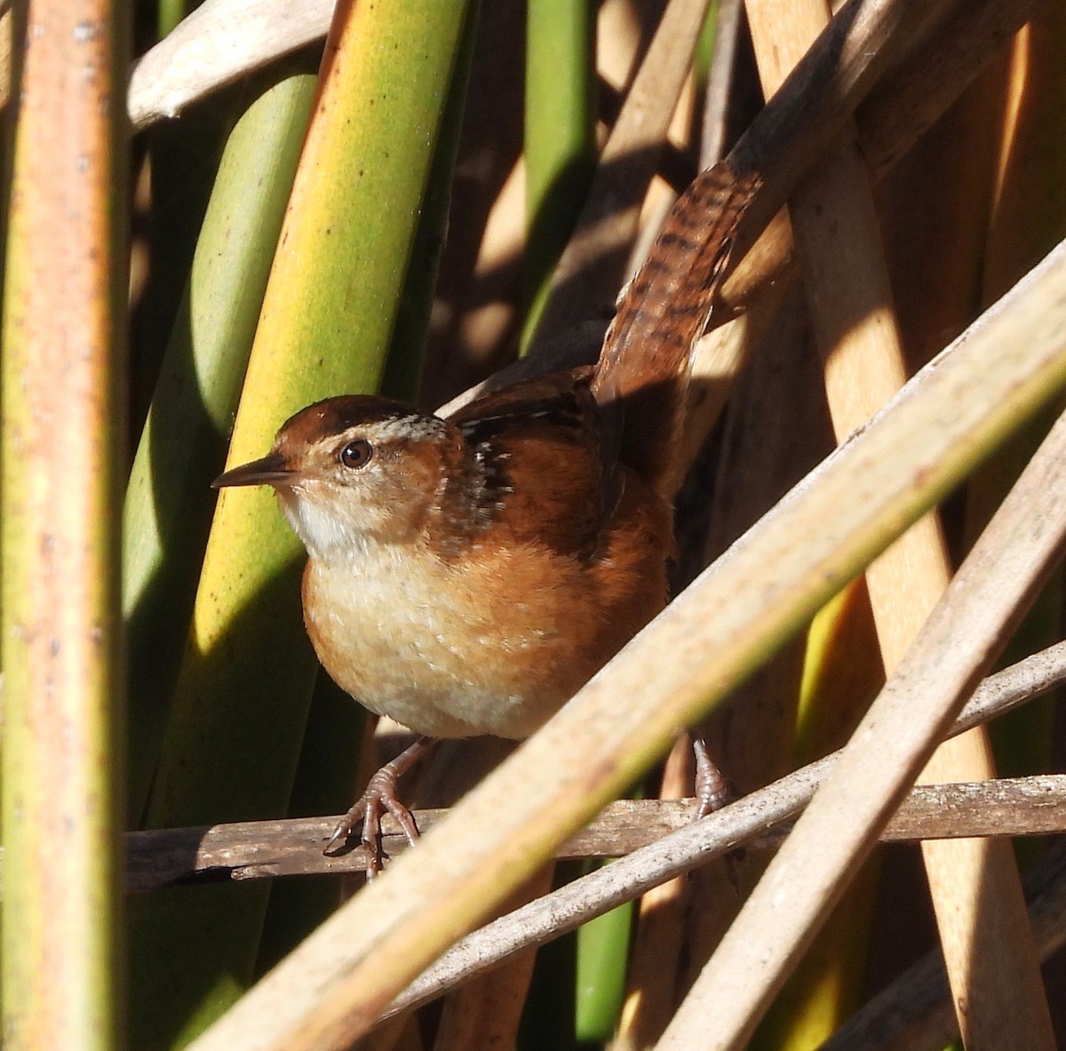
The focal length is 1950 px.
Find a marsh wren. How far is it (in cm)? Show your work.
Pixel: (501, 516)
Endpoints: (330, 841), (746, 191)
Apparent size = sqrt((746 - 330)^2 + (841 - 191)^2) = 772 px
Physical size: about 10.8 cm
Depth = focal length * physical size / apparent size = 1950 * 10.8 / 772 = 27.3 cm
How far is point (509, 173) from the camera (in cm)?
32.4
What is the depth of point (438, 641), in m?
0.266
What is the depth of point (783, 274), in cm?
28.8
